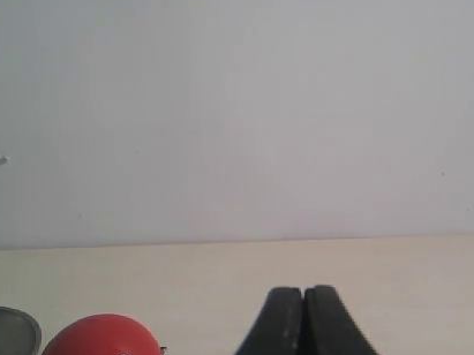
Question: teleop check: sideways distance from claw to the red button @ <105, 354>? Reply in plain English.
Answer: 134 millimeters left, approximately.

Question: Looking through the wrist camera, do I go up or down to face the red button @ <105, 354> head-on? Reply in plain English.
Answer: Looks like down.

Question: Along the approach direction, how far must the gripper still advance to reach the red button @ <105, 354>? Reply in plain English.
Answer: 235 millimeters ahead.

